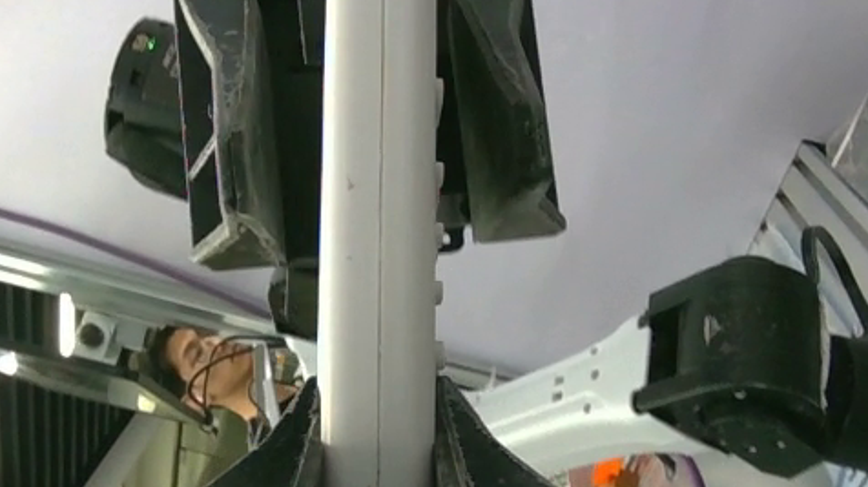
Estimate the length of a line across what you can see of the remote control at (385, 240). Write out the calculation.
Actual size ≈ 1.5 cm
Endpoints: (322, 240), (433, 241)
Size in the image = √((433 − 322)² + (241 − 240)²) = 111 px
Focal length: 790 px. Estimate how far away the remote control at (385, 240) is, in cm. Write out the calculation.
Depth = focal length × actual size ÷ size in the image = 790 × 1.5 ÷ 111 = 10.7 cm
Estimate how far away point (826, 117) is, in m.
0.610
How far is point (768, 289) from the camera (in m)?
0.350
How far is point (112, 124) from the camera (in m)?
0.286
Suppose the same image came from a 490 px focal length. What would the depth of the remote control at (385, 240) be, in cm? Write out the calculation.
Depth = focal length × actual size ÷ size in the image = 490 × 1.5 ÷ 111 = 6.6 cm
